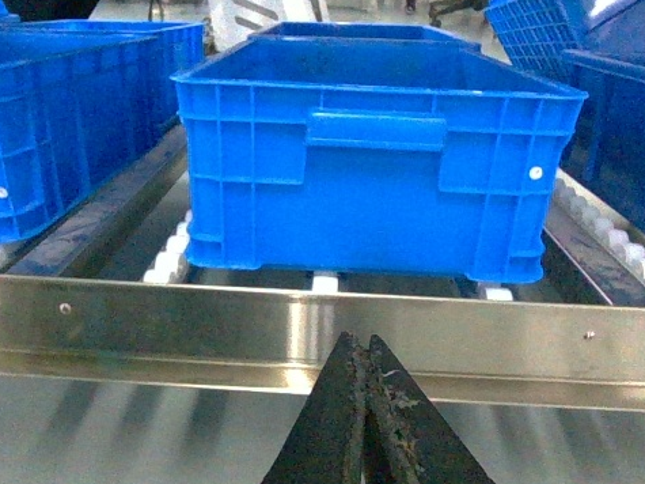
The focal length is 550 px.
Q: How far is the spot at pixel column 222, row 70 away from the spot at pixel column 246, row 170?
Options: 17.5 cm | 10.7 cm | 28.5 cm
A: 17.5 cm
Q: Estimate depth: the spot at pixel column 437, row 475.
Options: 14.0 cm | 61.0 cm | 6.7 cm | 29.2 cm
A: 6.7 cm
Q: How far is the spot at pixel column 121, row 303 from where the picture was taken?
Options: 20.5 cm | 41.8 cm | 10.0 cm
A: 41.8 cm
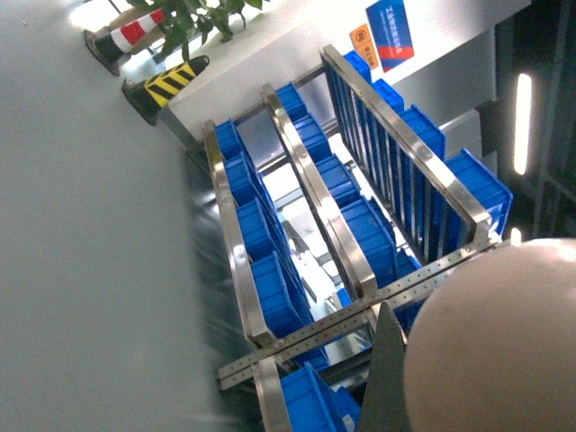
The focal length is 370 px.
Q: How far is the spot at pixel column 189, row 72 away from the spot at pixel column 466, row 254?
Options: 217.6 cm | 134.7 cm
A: 217.6 cm
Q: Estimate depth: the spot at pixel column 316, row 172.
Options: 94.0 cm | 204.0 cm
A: 204.0 cm
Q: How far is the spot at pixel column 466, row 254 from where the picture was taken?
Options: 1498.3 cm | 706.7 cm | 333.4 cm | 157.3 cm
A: 157.3 cm
